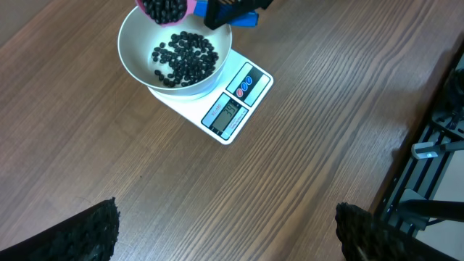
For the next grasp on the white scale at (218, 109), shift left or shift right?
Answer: Left
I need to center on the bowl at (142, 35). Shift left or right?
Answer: Left
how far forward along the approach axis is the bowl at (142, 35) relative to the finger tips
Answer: About 34 centimetres
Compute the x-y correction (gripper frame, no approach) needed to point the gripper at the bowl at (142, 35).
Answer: 15 centimetres left, 5 centimetres up
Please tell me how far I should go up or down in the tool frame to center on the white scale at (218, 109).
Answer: 7 centimetres down
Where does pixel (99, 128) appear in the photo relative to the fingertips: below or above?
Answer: Above
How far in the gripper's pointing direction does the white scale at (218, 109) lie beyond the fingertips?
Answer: About 31 centimetres
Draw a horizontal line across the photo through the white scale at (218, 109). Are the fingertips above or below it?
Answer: Below
